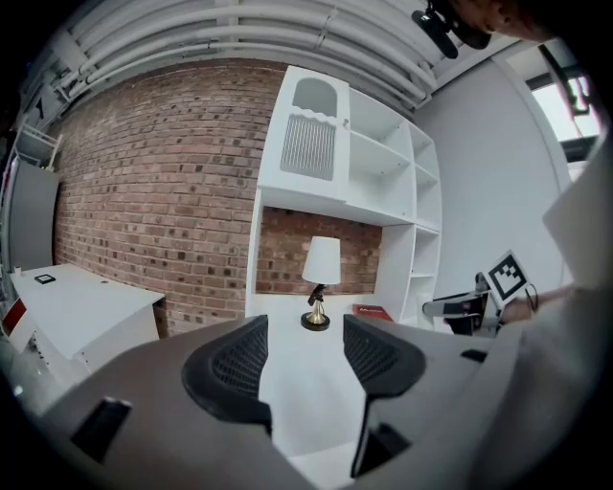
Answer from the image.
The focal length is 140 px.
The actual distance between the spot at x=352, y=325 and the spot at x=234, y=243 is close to 724 millimetres.
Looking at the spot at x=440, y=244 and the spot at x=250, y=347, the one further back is the spot at x=440, y=244.
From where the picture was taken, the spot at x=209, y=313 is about 665 millimetres away.
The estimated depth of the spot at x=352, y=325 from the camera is 83 millimetres.
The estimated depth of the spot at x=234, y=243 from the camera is 691 millimetres.
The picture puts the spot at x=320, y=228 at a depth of 800 millimetres.
